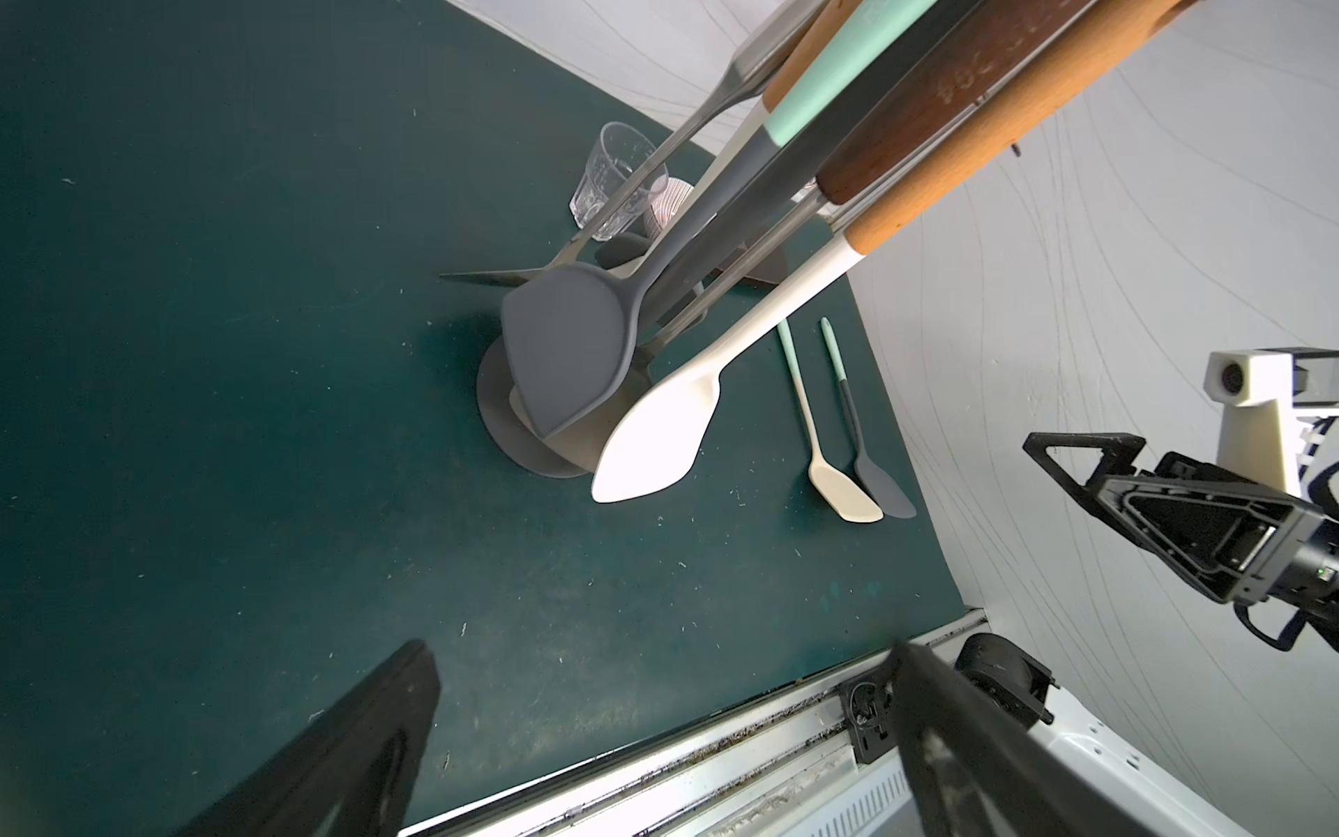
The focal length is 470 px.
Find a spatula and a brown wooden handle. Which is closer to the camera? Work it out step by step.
Spatula: pixel (648, 455), depth ~ 31.9 cm
Brown wooden handle: pixel (1001, 33), depth ~ 13.4 cm
Depths: 13.4 < 31.9
Closer: brown wooden handle
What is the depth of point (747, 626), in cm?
45.6
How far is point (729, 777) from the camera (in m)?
0.39
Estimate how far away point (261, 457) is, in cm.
28.6
